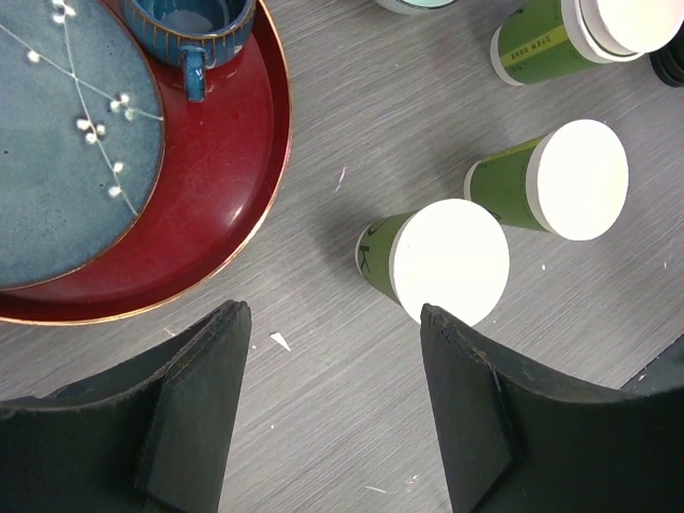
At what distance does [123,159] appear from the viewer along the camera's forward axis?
0.940ft

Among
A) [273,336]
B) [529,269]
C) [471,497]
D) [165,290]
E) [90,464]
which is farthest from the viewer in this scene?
[529,269]

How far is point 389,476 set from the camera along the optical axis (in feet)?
1.32

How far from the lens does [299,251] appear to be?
13.94 inches

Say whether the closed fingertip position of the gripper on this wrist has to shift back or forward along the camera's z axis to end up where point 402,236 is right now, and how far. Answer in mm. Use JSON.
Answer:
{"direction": "forward", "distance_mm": 114}

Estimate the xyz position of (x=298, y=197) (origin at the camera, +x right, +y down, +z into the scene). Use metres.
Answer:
(-0.037, -0.051, 0.350)

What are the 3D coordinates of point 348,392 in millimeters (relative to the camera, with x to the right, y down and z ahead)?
(5, 121, 380)

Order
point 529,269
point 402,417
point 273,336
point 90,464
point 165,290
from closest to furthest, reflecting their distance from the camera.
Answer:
point 90,464 → point 165,290 → point 273,336 → point 402,417 → point 529,269

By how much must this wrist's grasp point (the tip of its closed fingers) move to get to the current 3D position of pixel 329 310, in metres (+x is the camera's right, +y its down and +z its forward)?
(-0.008, 0.027, 0.218)

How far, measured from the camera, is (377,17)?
358 millimetres

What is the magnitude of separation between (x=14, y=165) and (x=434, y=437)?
41.3cm

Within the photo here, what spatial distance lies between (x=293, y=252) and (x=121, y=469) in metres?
0.29

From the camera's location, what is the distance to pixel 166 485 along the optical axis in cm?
7.8

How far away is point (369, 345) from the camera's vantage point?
0.38 metres

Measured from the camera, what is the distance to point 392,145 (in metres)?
0.37

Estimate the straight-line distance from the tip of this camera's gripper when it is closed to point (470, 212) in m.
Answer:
0.16

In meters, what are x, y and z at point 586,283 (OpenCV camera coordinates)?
(0.269, 0.028, 0.461)

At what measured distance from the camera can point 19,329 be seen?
0.963 ft

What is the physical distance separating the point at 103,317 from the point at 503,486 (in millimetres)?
285

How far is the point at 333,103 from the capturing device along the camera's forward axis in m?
0.35

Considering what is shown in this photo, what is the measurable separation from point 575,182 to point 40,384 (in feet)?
1.36

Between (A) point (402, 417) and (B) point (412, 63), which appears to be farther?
(A) point (402, 417)

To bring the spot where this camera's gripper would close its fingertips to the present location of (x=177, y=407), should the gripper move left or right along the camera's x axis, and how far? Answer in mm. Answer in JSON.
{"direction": "left", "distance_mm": 30}

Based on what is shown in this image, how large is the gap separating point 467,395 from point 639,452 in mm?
50

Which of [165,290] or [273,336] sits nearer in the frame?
[165,290]

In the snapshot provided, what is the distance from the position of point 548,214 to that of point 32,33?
36.5 cm

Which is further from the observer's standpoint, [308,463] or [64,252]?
[308,463]
